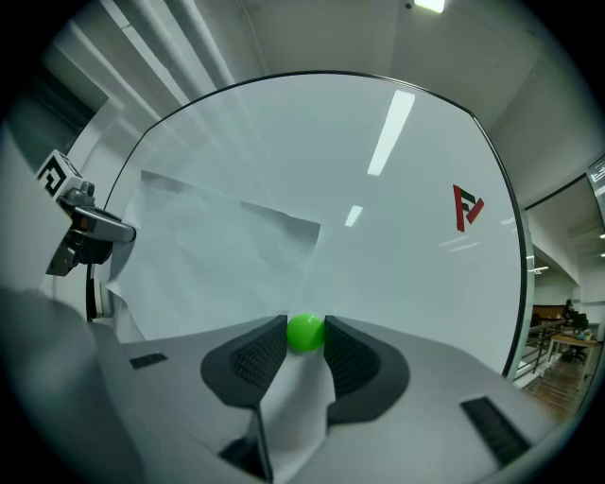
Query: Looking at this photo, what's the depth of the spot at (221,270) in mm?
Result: About 130 mm
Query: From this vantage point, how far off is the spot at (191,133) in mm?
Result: About 212 mm
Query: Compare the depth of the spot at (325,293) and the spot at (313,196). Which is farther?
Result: The spot at (313,196)
